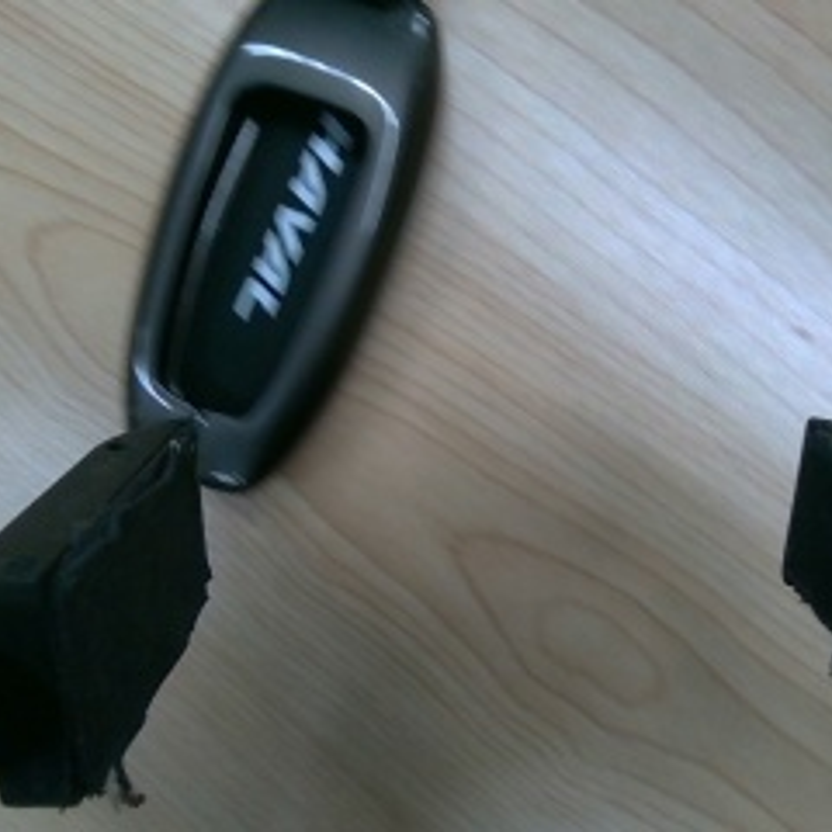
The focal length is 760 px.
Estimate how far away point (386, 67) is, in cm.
12.5
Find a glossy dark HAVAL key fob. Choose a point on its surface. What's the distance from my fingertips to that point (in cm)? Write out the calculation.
Where the fingertips would meet: pixel (488, 459), depth ≈ 11.2 cm
Glossy dark HAVAL key fob: pixel (303, 147), depth ≈ 12.9 cm
Forward = object depth - fingertip depth = 12.9 - 11.2 = 1.7 cm
Right of the fingertips ≈ -3.0 cm
Down from the fingertips ≈ -5.2 cm
Total distance = sqrt(forward^2 + right^2 + down^2) = sqrt(1.7^2 + (-3.0)^2 + (-5.2)^2) = 6.2 cm
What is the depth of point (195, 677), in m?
0.144
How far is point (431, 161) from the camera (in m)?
0.138
